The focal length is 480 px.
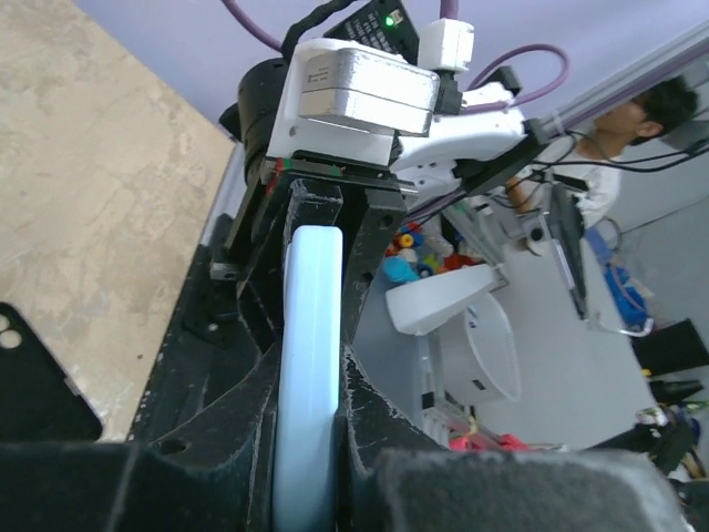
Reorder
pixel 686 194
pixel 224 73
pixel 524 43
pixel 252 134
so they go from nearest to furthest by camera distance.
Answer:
pixel 252 134 < pixel 524 43 < pixel 224 73 < pixel 686 194

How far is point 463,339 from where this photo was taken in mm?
1104

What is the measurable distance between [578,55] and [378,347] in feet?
1.806

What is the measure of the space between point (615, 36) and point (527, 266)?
7.973 feet

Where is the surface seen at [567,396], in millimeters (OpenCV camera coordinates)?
(1070, 655, 2410)

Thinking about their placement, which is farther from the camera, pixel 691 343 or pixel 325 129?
pixel 691 343

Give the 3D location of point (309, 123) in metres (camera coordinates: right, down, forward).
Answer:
(-0.019, -0.060, 0.201)

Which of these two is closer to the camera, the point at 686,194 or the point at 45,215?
the point at 45,215

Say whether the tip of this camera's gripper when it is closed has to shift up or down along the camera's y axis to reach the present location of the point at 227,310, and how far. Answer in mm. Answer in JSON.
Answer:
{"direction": "down", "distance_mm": 31}

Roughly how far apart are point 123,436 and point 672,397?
8.321ft

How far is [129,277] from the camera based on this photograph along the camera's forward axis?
52.4 centimetres

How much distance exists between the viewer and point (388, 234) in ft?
0.743

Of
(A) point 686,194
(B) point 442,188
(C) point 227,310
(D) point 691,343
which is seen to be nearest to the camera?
(B) point 442,188

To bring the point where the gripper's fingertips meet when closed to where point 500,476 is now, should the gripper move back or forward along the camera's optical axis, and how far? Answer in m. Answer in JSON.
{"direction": "back", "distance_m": 0.115}

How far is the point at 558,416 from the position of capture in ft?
7.815

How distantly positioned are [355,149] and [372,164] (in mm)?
13

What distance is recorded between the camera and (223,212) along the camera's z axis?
690 millimetres

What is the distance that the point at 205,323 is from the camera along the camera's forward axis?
1.859 ft

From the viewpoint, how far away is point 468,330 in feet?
3.652

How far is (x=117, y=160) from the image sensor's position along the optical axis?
581 mm

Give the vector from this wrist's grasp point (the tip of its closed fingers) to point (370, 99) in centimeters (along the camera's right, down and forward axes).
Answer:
(1.8, -8.3, 1.8)

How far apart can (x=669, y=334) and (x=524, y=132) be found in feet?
7.861

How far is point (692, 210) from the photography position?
2738 mm

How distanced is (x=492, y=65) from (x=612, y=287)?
2383mm

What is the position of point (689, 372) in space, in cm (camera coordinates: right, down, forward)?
(162.3, 51.9, 233.2)

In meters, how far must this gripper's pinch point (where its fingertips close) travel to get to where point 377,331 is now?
0.728
